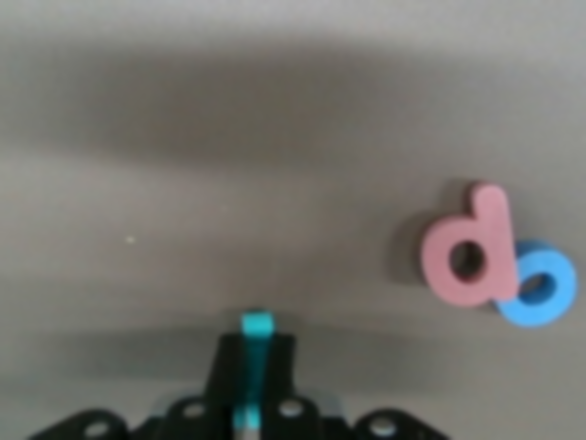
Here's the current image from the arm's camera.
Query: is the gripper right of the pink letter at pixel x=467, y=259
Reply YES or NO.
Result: NO
